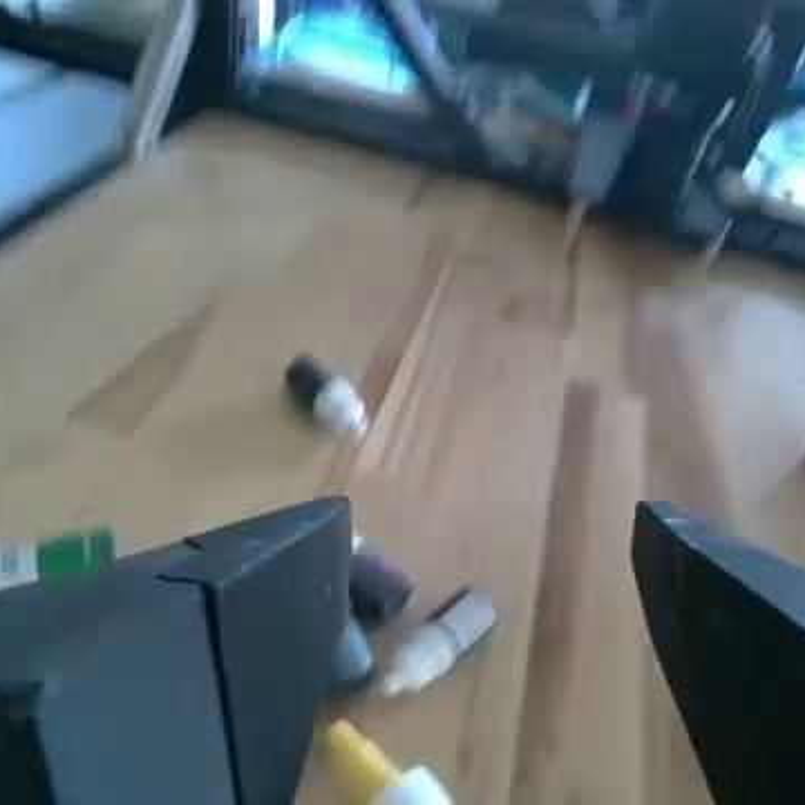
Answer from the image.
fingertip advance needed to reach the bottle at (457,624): 111 mm.
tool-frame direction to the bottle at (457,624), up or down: Down.
